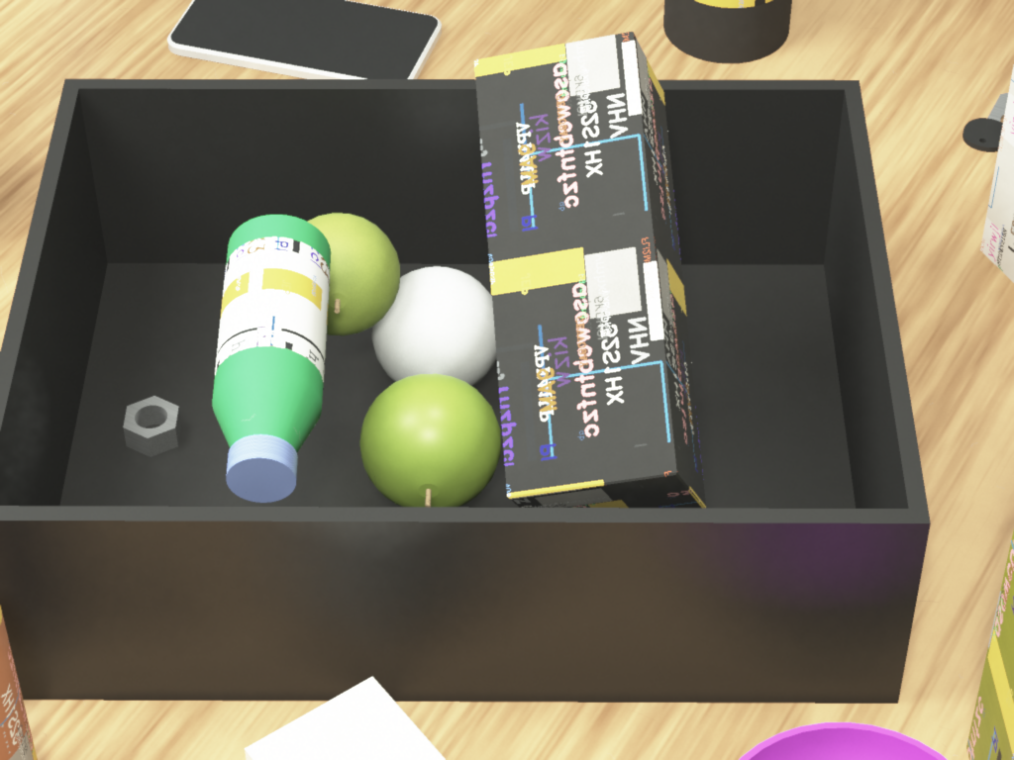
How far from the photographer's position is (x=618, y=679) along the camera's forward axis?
1038mm

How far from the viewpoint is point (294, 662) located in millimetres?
1032

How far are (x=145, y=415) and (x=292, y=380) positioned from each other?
0.172 m

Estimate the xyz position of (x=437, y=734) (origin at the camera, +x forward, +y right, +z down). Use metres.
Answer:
(1.037, -0.031, 0.157)

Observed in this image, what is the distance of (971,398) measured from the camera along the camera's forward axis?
118.6cm

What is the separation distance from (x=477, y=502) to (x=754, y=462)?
138 mm

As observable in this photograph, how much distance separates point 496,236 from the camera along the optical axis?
1.024 meters

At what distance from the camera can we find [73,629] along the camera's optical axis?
101.8 centimetres

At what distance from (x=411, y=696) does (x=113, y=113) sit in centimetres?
34.7

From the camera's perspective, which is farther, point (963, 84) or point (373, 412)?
point (963, 84)

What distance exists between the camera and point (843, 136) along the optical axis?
117.8cm

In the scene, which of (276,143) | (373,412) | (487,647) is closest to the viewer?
(487,647)

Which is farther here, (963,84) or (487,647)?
(963,84)

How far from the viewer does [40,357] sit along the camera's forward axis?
1086 mm

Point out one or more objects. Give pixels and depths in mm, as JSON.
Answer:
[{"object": "bottle", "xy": [271, 351], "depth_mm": 1024}, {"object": "nut", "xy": [149, 417], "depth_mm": 1168}]

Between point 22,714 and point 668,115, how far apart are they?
1.476 ft

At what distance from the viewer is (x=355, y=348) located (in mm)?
1210

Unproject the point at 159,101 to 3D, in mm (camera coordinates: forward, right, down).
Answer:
(1182, -175, -140)
